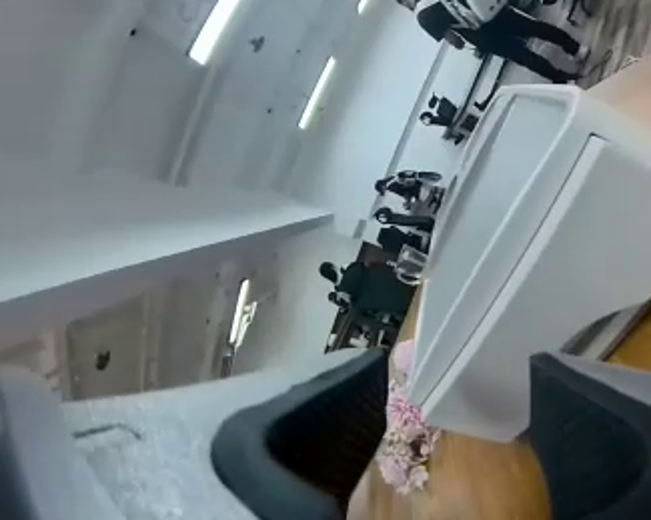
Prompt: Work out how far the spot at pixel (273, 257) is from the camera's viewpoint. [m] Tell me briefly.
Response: The spot at pixel (273, 257) sits 5.86 m from the camera.

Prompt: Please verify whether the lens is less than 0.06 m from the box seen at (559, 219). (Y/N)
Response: N

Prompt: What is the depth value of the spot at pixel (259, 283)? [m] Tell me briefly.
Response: The distance from the camera to the spot at pixel (259, 283) is 6.01 m.

